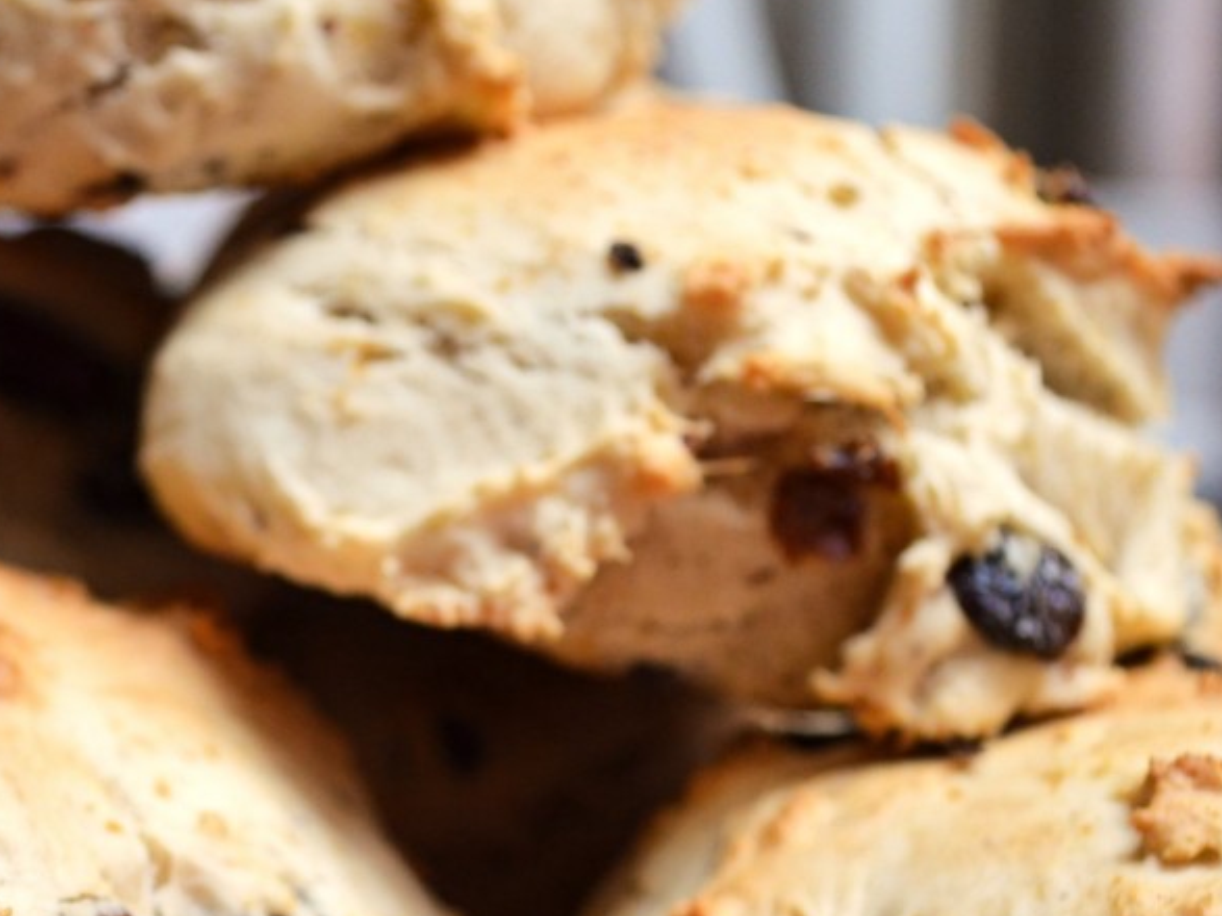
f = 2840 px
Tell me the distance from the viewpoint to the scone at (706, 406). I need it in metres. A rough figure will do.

0.19 metres

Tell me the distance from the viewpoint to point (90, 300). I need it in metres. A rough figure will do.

0.23 metres

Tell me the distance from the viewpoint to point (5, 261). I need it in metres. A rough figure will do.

0.23 metres

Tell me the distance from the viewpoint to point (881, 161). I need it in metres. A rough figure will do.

0.20 metres

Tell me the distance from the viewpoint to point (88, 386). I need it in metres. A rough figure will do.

0.23 metres

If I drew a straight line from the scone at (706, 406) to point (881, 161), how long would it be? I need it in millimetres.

25 millimetres

